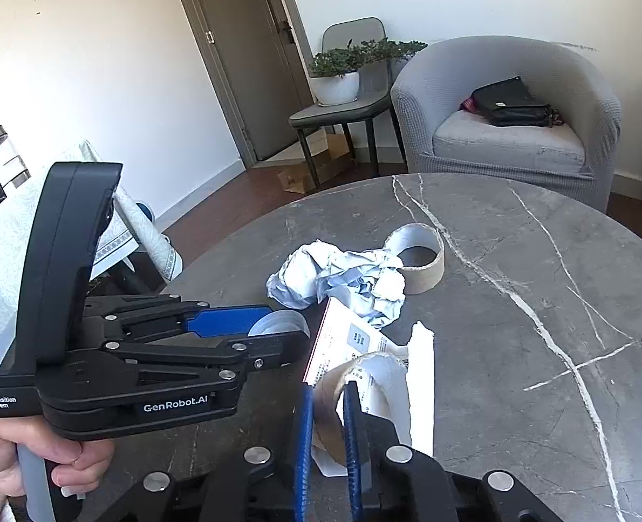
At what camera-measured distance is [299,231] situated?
31.6 centimetres

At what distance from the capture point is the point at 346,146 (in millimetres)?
1748

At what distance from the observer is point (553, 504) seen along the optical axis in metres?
0.084

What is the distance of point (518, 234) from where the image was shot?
0.229m

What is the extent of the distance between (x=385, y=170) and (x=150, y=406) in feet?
5.512

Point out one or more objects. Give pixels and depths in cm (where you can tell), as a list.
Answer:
- lid (279, 325)
- torn envelope (371, 366): 11.5 cm
- paper balls (339, 277): 17.4 cm

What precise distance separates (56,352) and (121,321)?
6.6 centimetres

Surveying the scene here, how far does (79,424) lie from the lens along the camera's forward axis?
0.270 ft

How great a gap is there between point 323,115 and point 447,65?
0.531 meters

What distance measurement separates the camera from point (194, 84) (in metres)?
1.927

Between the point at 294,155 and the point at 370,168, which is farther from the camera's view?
the point at 294,155

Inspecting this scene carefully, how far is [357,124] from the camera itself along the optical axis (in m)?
1.681

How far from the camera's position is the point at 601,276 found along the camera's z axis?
170mm

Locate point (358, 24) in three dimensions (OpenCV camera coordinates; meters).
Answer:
(0.167, -1.137, 1.278)

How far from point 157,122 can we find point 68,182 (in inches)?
84.22

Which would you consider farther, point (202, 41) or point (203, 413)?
point (202, 41)

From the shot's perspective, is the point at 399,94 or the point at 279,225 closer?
the point at 279,225

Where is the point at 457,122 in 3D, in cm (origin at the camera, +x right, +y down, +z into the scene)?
(44.5, -47.2, 97.1)
